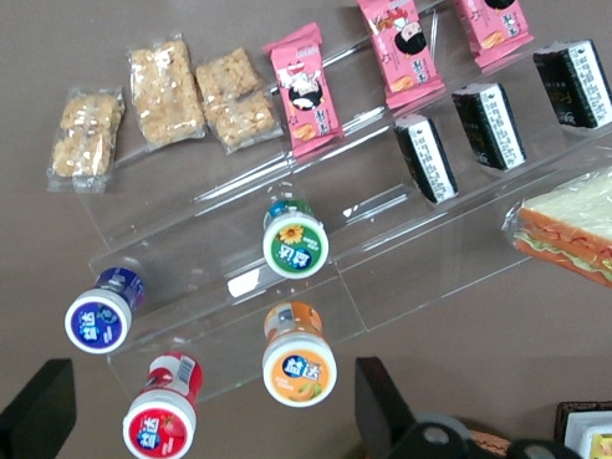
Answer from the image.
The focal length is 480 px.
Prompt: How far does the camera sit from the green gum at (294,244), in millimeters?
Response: 404mm

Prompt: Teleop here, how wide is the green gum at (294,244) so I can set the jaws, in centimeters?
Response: 5.4cm

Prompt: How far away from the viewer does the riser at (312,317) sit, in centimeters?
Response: 41.6cm

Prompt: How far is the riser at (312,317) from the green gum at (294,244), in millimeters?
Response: 69mm

